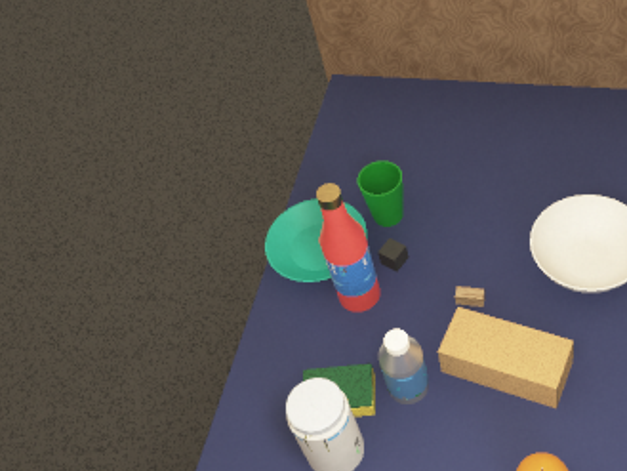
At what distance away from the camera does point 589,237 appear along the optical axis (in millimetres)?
1263

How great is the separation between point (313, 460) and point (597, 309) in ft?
1.411

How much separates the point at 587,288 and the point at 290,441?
0.436 metres

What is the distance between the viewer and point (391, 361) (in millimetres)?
1108

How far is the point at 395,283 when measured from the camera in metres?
1.293

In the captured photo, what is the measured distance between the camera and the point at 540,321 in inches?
47.48

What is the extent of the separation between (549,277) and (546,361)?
133 mm

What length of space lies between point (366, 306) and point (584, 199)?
0.345 metres

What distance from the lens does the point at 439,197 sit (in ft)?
4.492

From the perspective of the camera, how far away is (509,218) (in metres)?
1.318

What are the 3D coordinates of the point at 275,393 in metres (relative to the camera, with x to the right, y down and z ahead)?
(-0.050, 0.212, 1.230)

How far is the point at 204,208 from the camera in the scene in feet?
8.671

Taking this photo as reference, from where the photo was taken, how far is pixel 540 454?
1044 mm

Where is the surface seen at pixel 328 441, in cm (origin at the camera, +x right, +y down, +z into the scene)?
(1.8, 23.7, 105.3)

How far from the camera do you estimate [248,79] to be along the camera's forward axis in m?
2.936

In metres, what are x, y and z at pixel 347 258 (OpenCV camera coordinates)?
(0.045, 0.030, 1.175)

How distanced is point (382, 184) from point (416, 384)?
0.339 m
